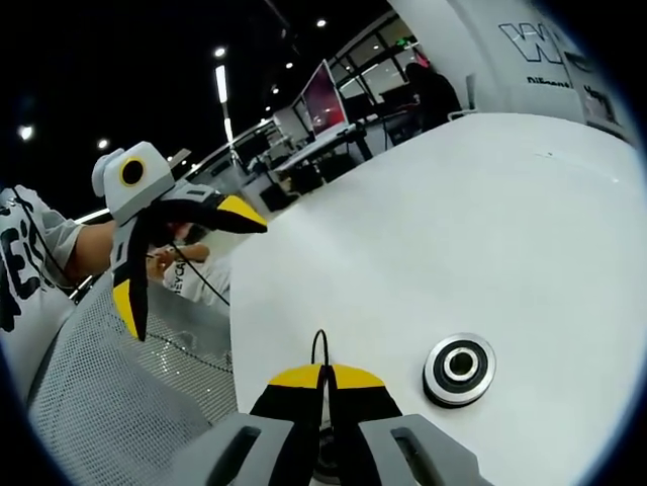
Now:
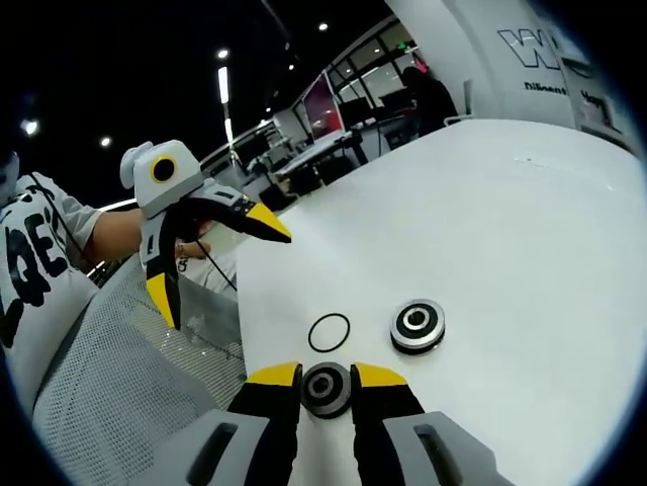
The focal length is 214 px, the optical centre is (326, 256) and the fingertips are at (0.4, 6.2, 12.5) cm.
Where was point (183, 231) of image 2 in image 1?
[157, 237]
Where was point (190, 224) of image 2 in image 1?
[163, 232]
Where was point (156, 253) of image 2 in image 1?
[123, 260]
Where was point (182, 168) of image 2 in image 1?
[151, 169]
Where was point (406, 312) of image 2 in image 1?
[449, 352]
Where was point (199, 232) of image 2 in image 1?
[176, 238]
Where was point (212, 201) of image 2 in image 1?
[184, 201]
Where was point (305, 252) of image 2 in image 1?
[305, 252]
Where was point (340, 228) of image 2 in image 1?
[341, 225]
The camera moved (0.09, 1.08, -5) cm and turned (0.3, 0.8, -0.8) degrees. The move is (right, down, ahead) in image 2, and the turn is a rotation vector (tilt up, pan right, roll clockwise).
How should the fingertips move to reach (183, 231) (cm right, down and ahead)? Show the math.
Match in image 1: (157, 237)
Lens distortion: too large to triangulate
Estimated depth: about 21.1 cm
Right of the camera: about -16.8 cm
Down from the camera: about -3.0 cm
From the fingertips = (right, down, depth) - fingertips = (-16.8, -3.0, 21.1) - (0.4, 6.2, 12.5) = (-17.2, -9.2, 8.6) cm
Between the fingers? no
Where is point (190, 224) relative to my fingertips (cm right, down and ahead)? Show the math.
Match in image 1: (163, 232)
Lens distortion: too large to triangulate
Estimated depth: about 21.3 cm
Right of the camera: about -15.9 cm
Down from the camera: about -3.8 cm
From the fingertips = (right, down, depth) - fingertips = (-15.9, -3.8, 21.3) - (0.4, 6.2, 12.5) = (-16.3, -10.0, 8.8) cm
Between the fingers? no
